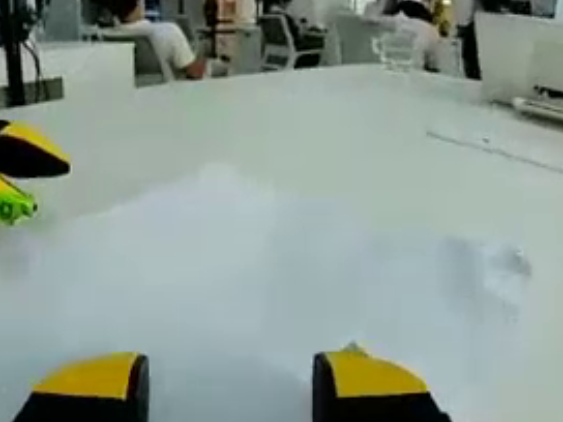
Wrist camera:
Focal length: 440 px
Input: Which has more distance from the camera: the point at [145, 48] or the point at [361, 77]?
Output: The point at [145, 48]
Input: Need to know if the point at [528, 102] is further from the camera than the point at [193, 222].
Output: Yep
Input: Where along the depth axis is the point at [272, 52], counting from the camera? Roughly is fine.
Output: About 370 cm
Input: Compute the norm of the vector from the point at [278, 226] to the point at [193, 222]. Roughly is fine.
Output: About 5 cm
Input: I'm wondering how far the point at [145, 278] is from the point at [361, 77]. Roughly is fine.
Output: About 74 cm
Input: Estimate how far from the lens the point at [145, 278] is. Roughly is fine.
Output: About 19 cm
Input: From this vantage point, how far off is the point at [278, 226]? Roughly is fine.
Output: About 24 cm
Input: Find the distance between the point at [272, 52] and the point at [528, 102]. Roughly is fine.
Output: About 343 cm
